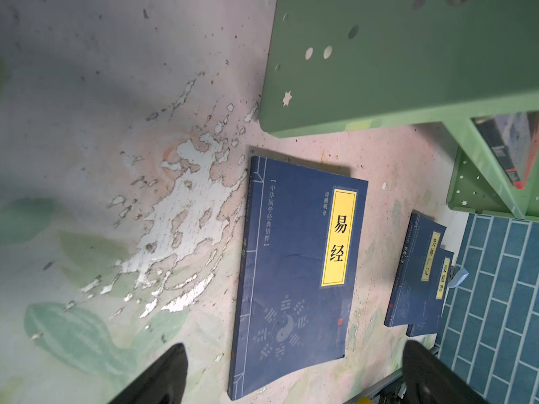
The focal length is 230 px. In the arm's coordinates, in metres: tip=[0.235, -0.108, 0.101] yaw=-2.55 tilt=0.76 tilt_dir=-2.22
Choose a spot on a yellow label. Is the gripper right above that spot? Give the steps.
Yellow label: pixel (344, 201)
Going straight down, the gripper lands at: (204, 274)
Offset right in the picture ≈ 0.132 m
Offset up in the picture ≈ 0.037 m
Picture right, in the arm's axes = (cos(yaw), sin(yaw)) = (cos(-2.55), sin(-2.55)) = (-0.830, -0.558)
Picture up, in the arm's axes = (-sin(yaw), cos(yaw)) = (0.558, -0.830)
Move = offset right × picture right + offset up × picture up = 0.132 × (-0.830, -0.558) + 0.037 × (0.558, -0.830) = (-0.089, -0.104) m
New position = tip + move = (0.235, -0.108) + (-0.089, -0.104) = (0.146, -0.212) m
Length of the move = √((-0.089)² + (-0.104)²) = 0.137 m
Lined up (within 0.02 m)? 0.137 ≥ 0.02, so no
